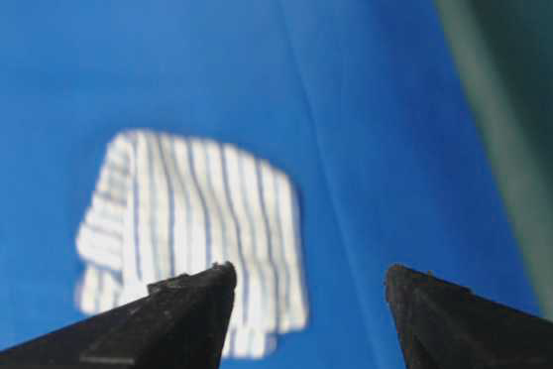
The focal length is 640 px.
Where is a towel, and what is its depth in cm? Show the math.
Pixel: (181, 203)
Opposite edges: (88, 207), (302, 274)
Span in pixels = √((302 − 88)² + (274 − 207)²) = 224 px
Actual span ≈ 17.5 cm
Distance = focal length × actual span / span in pixels = 640 × 17.5 / 224 = 50.0 cm
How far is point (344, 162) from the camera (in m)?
0.562
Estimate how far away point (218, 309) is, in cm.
13.3
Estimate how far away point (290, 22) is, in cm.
59.5
